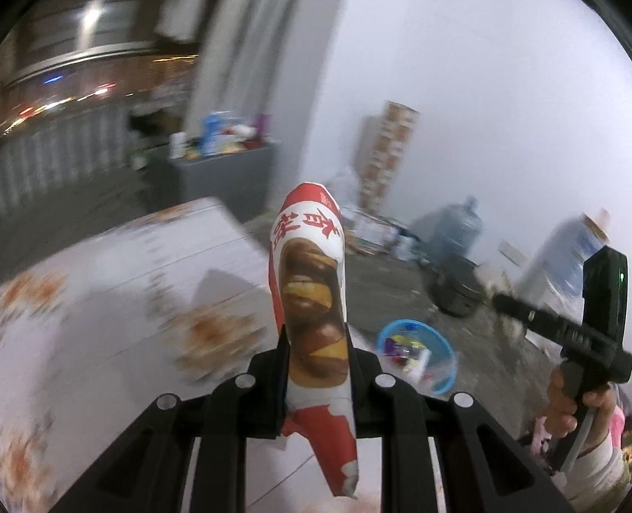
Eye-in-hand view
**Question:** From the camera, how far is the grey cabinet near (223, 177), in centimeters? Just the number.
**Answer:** 101.9

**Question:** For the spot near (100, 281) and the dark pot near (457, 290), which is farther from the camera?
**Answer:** dark pot

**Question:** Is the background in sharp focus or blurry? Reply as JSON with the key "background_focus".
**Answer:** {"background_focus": "blurry"}

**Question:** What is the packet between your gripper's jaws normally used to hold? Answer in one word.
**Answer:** Food

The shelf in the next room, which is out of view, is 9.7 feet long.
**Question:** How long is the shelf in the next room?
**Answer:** 9.7 feet long

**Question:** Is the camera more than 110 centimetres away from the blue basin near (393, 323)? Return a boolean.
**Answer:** false

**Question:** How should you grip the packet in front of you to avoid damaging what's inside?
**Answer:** Gently, without squeezing hard

